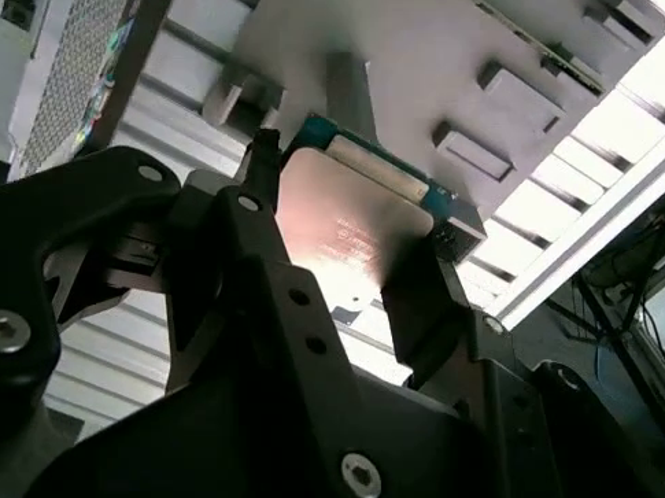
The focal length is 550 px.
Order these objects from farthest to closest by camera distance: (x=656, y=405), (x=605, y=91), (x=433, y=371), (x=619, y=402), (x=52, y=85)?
(x=619, y=402) → (x=656, y=405) → (x=605, y=91) → (x=52, y=85) → (x=433, y=371)

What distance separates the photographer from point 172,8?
0.328 metres

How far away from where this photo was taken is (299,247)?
14.5 cm

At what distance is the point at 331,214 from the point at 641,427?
2.116m

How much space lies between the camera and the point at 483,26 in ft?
1.092

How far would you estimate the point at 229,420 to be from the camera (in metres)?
0.071

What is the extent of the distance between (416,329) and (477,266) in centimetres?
32.6

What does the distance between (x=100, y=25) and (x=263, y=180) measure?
177mm

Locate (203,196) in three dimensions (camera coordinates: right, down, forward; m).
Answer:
(-0.027, -0.011, 0.112)

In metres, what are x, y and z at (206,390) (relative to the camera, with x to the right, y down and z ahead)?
(-0.017, 0.019, 0.074)

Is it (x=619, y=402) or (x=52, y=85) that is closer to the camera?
(x=52, y=85)

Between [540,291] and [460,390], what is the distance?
0.391 m

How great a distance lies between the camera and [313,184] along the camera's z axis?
13.5 centimetres

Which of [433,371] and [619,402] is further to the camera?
[619,402]

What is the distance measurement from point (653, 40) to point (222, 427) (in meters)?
0.346

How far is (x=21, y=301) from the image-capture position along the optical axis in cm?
6.6

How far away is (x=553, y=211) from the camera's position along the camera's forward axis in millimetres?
418

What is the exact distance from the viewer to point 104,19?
0.823 feet

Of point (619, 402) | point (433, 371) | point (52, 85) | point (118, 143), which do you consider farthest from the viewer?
point (619, 402)

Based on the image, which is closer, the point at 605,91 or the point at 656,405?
the point at 605,91

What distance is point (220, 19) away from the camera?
0.333 meters

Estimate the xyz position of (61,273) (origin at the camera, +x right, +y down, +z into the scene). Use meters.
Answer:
(-0.044, 0.004, 0.086)

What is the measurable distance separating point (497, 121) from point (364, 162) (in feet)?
0.861
